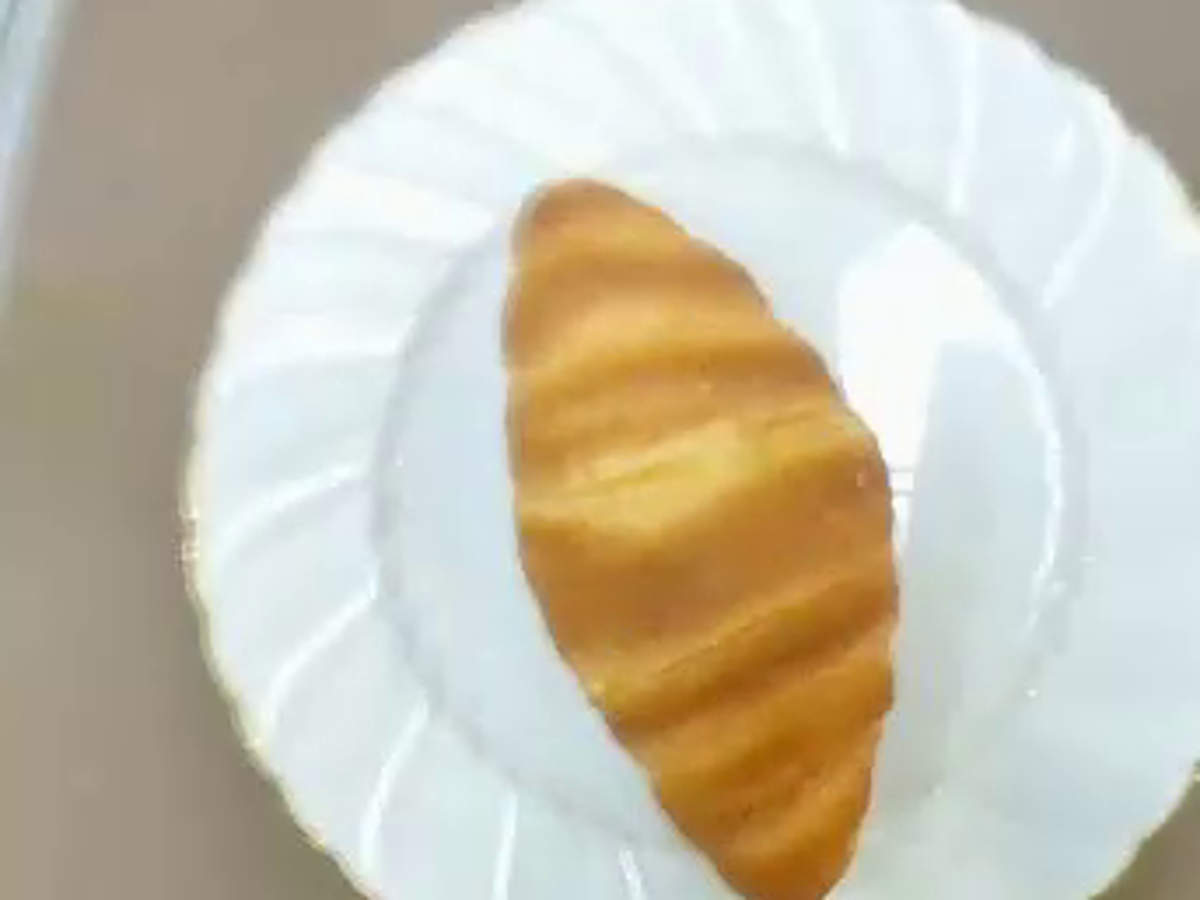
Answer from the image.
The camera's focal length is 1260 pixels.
To fit around the golden-brown ridged croissant at (697,474), the fingers should spread 64 mm.
The longest side of the golden-brown ridged croissant at (697,474) is approximately 125 mm.
The estimated depth of the white plate at (1009,281) from the camera is 240 mm.
